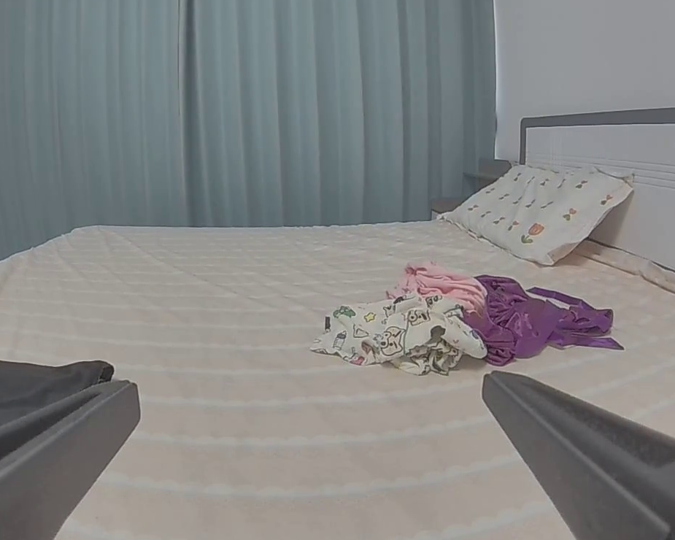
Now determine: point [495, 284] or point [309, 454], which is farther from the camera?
point [495, 284]
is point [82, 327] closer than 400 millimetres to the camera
No.
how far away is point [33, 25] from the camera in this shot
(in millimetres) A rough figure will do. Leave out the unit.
1419
